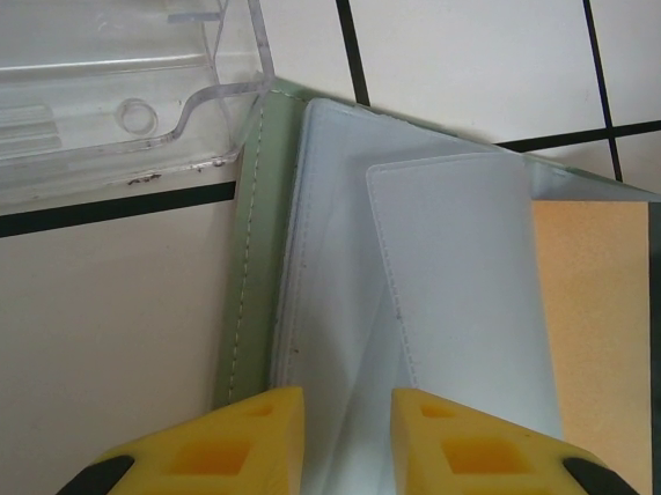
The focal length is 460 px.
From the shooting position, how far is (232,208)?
0.334 feet

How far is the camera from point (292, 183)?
4.16 inches

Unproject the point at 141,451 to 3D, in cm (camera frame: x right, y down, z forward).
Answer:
(-2.8, 3.0, 6.9)

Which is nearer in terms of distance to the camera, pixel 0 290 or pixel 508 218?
pixel 0 290

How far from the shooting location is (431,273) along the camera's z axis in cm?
11.2

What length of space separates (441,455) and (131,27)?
0.099m

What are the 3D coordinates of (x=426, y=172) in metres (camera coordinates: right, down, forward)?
(0.024, -0.019, 0.114)

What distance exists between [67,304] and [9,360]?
13 mm

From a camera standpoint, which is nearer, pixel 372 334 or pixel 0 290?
pixel 0 290

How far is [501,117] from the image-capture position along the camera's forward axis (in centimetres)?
13.7

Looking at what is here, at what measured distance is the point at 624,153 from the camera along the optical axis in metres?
0.162

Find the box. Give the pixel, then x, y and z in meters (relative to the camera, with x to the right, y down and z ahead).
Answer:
[101, 67], at (-0.046, -0.036, 0.092)

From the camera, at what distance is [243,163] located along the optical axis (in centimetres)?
10.3

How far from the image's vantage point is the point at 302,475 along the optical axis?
0.325ft

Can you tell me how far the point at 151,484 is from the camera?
0.060m

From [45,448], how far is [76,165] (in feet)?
0.175

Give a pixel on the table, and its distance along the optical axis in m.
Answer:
(460, 44), 0.132 m

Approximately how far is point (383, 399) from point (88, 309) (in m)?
0.066
